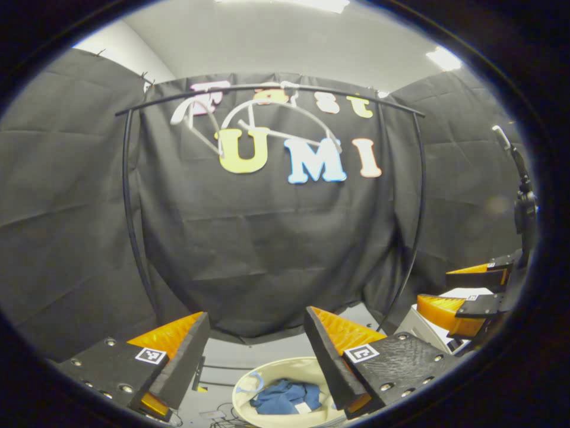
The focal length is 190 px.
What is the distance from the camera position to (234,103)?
0.975m

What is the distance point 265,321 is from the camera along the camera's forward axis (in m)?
0.990

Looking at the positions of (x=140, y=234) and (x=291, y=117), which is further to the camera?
(x=291, y=117)

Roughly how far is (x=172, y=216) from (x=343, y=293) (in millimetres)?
1189

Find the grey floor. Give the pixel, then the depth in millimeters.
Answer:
(260, 351), 845 millimeters

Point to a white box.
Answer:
[427,327]

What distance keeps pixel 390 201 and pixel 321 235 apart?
531 mm

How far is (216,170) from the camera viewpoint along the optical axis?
3.115 ft

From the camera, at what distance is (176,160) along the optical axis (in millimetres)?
901

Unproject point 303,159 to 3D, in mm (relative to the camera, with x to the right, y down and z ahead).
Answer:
(112, -358, 1054)

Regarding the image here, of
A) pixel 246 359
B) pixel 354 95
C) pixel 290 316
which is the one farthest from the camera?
pixel 290 316

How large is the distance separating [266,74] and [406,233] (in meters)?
1.512

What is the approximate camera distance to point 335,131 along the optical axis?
1.040 m

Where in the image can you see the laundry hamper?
[255,381]

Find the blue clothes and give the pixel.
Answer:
(285,397)

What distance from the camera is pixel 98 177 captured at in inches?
22.20

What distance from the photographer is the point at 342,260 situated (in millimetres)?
1064

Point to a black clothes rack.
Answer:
(127,196)

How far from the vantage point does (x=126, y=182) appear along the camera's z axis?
0.374m

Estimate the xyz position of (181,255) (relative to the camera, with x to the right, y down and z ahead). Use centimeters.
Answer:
(-55.9, 26.5, 90.9)

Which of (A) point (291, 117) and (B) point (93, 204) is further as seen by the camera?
(A) point (291, 117)

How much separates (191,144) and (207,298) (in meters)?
1.019
